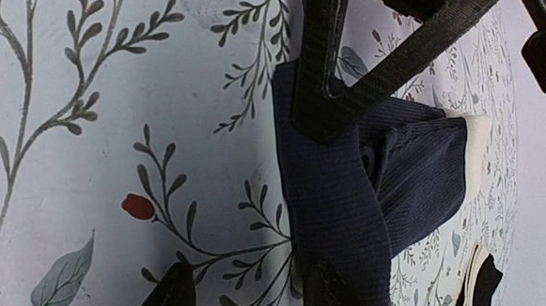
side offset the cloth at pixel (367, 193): 4.1 cm right
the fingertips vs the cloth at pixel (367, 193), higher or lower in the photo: lower
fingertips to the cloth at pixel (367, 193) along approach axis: 2.0 cm
